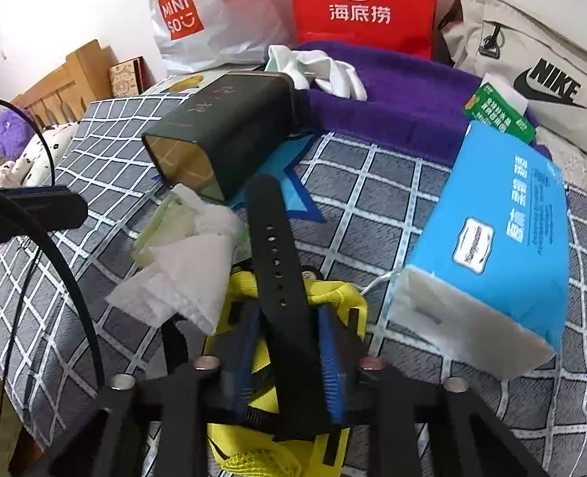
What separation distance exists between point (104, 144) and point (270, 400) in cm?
39.8

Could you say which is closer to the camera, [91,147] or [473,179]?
[473,179]

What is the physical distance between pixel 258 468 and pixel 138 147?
0.34 meters

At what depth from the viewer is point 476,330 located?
99mm

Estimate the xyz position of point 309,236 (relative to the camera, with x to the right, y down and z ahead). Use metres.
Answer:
(0.010, -0.001, 0.185)

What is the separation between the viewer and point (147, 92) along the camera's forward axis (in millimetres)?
423

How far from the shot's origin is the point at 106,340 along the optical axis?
0.15 metres

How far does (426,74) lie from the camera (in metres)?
0.32

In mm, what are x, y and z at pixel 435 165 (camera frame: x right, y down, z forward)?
(126, -65, 219)

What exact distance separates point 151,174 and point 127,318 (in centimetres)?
15.3

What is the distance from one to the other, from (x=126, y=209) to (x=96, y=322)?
110 mm

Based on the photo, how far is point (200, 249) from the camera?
0.13m

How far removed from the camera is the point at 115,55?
0.64 m

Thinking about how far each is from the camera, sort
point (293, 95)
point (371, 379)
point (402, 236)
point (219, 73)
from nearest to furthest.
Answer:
point (371, 379) < point (402, 236) < point (293, 95) < point (219, 73)

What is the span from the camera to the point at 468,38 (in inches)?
10.86

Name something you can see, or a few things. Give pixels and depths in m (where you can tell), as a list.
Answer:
- yellow mesh pouch (284, 452)
- black strap (279, 276): 0.122 m
- blue tissue pack (505, 240): 0.100 m
- grey Nike bag (546, 72)

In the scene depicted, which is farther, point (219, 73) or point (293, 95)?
point (219, 73)

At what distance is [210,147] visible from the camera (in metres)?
0.17
